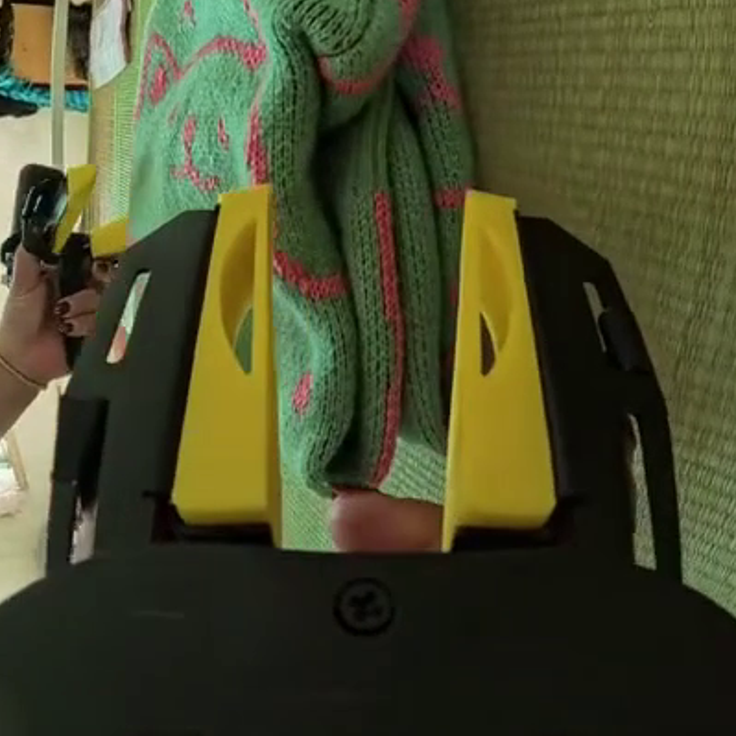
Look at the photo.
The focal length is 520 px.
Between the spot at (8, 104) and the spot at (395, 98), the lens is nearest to the spot at (395, 98).
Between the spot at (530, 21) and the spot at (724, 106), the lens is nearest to the spot at (724, 106).
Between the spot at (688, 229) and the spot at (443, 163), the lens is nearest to the spot at (688, 229).
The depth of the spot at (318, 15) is seventeen centimetres.
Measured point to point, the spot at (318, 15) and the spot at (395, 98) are six centimetres apart.
